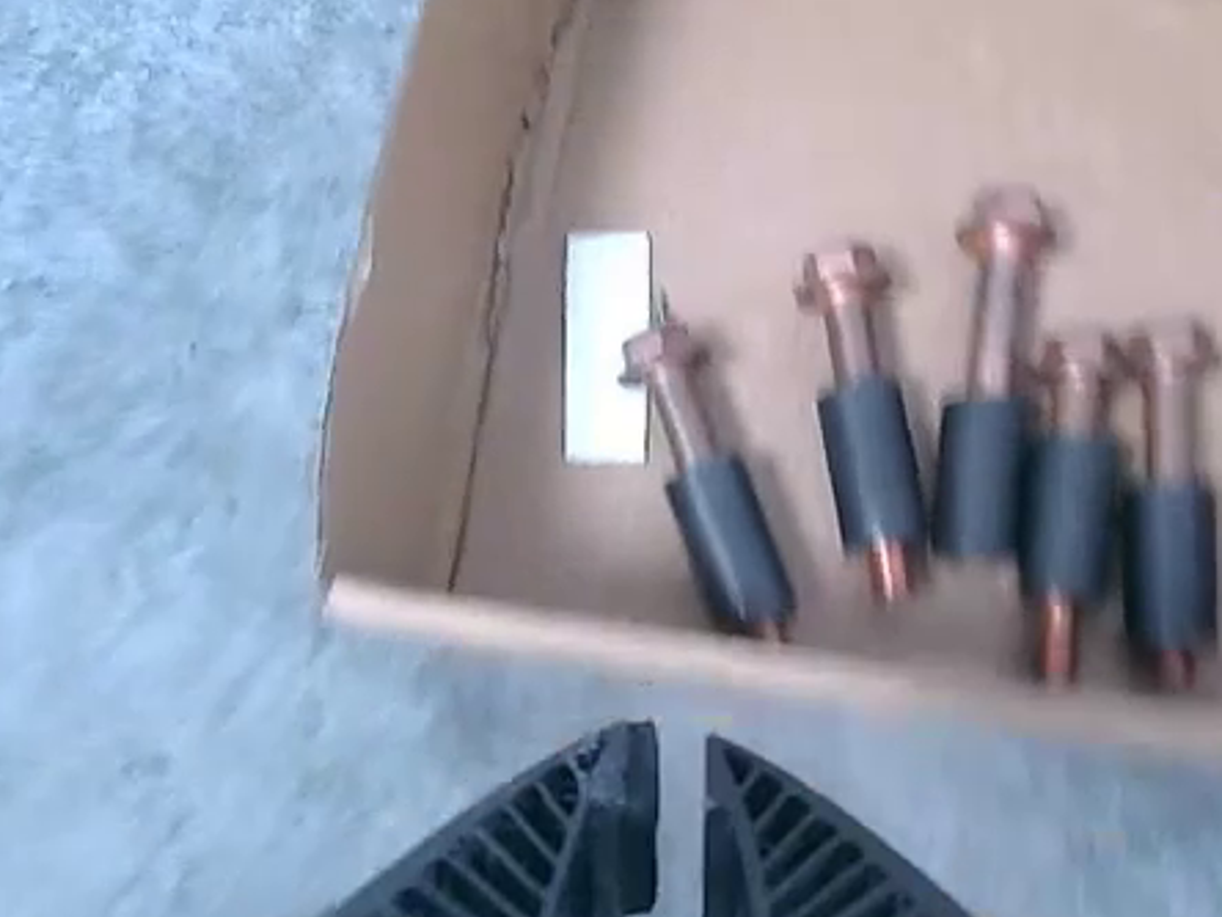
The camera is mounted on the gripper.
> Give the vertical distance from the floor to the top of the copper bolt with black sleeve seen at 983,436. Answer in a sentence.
Its top is 1.9 centimeters up.
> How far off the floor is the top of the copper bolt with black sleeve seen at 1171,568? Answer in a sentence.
It reaches 1.8 centimeters.
